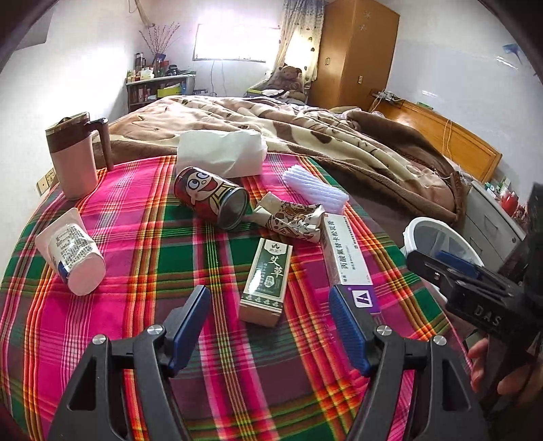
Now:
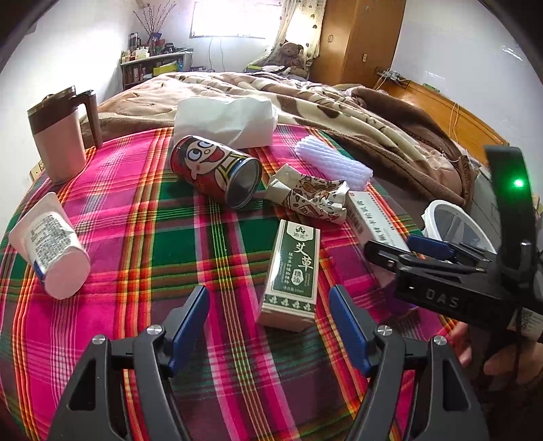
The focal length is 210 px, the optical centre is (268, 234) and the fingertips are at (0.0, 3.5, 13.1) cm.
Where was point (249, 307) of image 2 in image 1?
[233, 306]
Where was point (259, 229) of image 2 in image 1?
[245, 246]
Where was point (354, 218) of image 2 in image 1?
[323, 236]
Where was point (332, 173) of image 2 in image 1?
[312, 199]
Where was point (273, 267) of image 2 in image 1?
[251, 274]
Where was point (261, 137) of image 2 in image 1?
[252, 167]
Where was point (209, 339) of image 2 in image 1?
[201, 331]
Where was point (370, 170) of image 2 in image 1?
[346, 195]
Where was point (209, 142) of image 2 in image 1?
[206, 173]
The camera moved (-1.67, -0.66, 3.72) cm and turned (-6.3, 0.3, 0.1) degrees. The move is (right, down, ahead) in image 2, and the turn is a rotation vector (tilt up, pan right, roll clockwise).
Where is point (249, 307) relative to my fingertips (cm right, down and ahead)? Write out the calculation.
Match in image 1: (233, 306)
Lens distortion: too large to triangulate
Depth ≈ 13.3 cm
Right of the camera ≈ -1.3 cm
Down from the camera ≈ 4.9 cm
Offset = (right, down, depth) - fingertips = (-1.3, 4.9, 13.3) - (0.0, 3.5, 13.1) = (-1.3, 1.4, 0.2) cm
Between the fingers? maybe
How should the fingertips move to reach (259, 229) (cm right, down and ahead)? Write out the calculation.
Match in image 1: (245, 246)
Lens distortion: small
Without the rotation = (245, 246) rotated by (6.3, -0.3, -0.1) degrees = (244, 223)
Shift in x = 244 - 259 = -15 px
Pixels from centre = 244 - 268 = -24 px
Depth = (focal length × move right - pixels from centre × move ahead) / shift = (210 × (-1.67) - (-24) × 3.72) / (-15) = (-350.7 - (-89.28)) / (-15) = -261.42 / (-15) = 17.4 cm
Right of the camera = (x - centre x) × depth / focal length = (259 - 268) × 17.4 / 210 = -0.7 cm
Down from the camera = (y - centre y) × depth / focal length = (229 - 234) × 17.4 / 210 = -0.4 cm
Offset = (right, down, depth) - fingertips = (-0.7, -0.4, 17.4) - (0.0, 3.5, 13.1) = (-0.7, -3.9, 4.3) cm
Between the fingers? no
